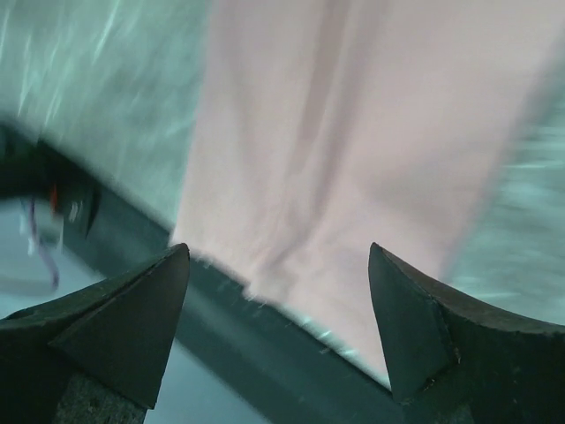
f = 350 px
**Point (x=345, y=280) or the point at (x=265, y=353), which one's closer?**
point (x=345, y=280)

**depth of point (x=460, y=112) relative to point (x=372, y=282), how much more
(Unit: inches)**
2.4 inches

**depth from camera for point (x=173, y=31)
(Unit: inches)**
11.2 inches

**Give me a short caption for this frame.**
Blurry wrist-camera view of pale pink fabric

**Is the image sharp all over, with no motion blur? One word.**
No

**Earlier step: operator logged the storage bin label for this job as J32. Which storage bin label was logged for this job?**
Bin J32

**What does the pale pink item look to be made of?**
It looks like soft, thin fabric.

